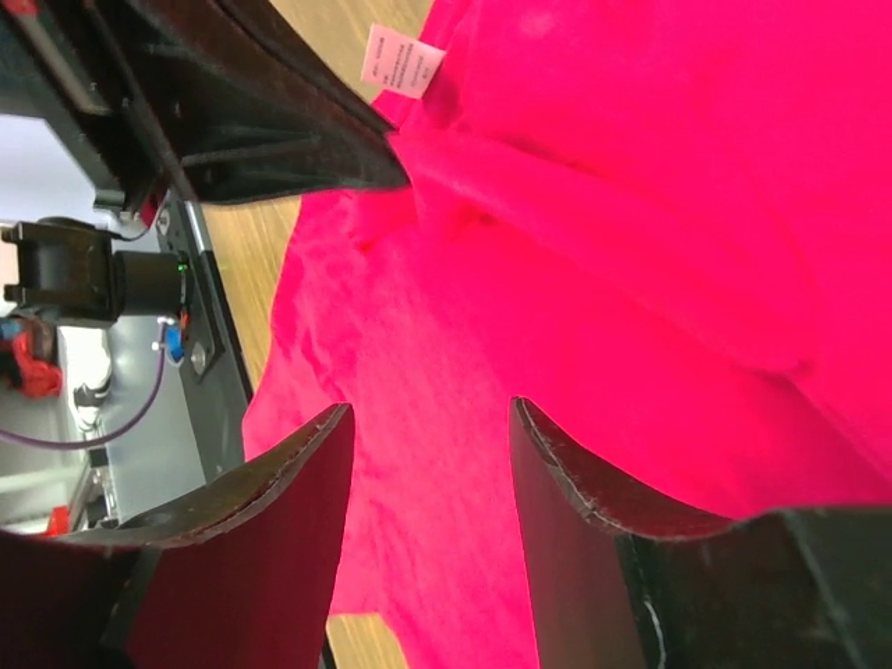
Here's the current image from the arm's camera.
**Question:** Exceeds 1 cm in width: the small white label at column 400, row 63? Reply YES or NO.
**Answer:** YES

